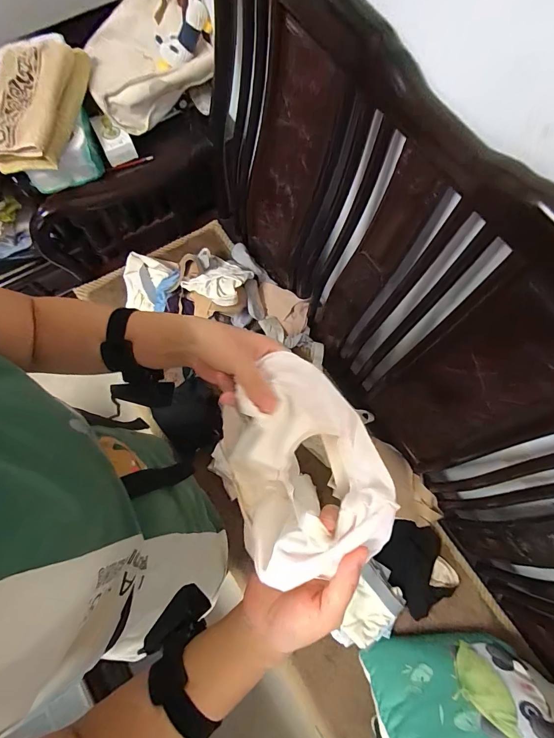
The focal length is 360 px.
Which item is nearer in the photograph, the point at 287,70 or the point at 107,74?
the point at 287,70

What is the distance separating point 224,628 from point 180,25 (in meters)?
1.310

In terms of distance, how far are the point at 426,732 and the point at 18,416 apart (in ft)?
2.832

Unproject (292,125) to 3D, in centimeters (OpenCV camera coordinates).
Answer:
(3.0, -48.2, 75.5)

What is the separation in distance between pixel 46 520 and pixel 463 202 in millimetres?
592

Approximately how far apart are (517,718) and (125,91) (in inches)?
64.14

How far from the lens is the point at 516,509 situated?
666 millimetres

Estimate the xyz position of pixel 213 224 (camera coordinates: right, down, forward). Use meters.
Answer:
(-0.208, -0.463, 1.212)

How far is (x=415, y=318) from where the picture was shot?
697 mm

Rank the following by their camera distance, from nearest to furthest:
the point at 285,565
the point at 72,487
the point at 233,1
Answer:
the point at 285,565 → the point at 72,487 → the point at 233,1

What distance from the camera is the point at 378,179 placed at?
0.643 meters

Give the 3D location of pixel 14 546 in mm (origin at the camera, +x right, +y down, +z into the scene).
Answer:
(-164, 112, 219)

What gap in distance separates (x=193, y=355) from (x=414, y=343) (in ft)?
1.654

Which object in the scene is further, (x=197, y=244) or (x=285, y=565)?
(x=197, y=244)

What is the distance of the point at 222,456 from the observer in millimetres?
922

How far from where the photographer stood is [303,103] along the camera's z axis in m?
0.702

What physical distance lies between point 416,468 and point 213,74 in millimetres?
1149

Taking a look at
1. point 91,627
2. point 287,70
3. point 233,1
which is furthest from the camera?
point 233,1

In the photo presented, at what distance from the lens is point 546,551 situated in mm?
629

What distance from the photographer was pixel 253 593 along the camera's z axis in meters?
0.296

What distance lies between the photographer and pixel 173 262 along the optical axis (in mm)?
1153

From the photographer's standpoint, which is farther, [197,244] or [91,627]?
[197,244]

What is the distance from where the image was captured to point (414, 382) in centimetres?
73.3
